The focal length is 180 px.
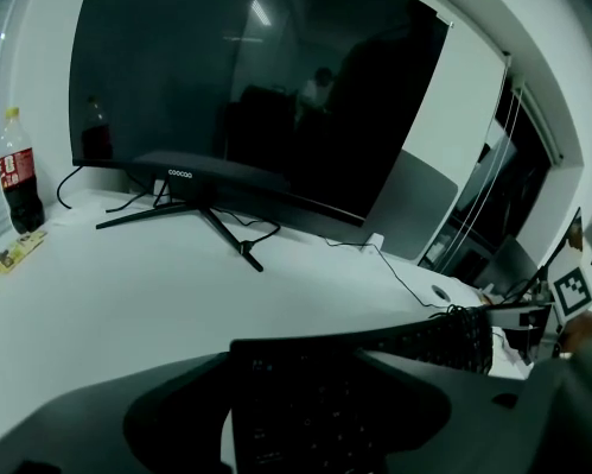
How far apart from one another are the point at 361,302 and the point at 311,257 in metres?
0.13

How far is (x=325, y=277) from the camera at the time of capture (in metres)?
0.31

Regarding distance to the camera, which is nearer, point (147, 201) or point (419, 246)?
point (147, 201)

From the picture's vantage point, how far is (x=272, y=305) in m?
0.22

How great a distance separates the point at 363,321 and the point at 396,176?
306 millimetres

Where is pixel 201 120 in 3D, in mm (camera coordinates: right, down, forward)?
(-130, -168, 217)

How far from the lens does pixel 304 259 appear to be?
33.8 cm

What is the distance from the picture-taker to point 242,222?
39.4cm

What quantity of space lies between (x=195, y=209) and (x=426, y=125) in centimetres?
53.7

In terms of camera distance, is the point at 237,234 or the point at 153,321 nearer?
the point at 153,321

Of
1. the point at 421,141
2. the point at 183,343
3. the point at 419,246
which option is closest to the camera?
the point at 183,343

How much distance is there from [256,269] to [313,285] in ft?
0.31

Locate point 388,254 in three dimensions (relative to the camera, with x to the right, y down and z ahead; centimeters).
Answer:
(25.6, 4.4, 46.3)

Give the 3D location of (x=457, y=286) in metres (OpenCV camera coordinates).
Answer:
(0.548, 0.149, 0.473)

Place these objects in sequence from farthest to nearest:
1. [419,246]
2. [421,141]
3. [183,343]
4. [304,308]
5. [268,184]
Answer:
[419,246] > [421,141] > [268,184] > [304,308] > [183,343]

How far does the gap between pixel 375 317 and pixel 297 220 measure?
0.875 feet

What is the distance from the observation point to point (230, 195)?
0.39 metres

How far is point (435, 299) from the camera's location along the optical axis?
1.164 feet

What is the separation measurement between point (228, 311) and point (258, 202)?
0.27m

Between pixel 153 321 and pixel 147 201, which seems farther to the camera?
pixel 147 201

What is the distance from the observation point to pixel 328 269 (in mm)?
335

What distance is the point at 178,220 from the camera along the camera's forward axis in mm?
330

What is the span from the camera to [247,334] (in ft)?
0.57
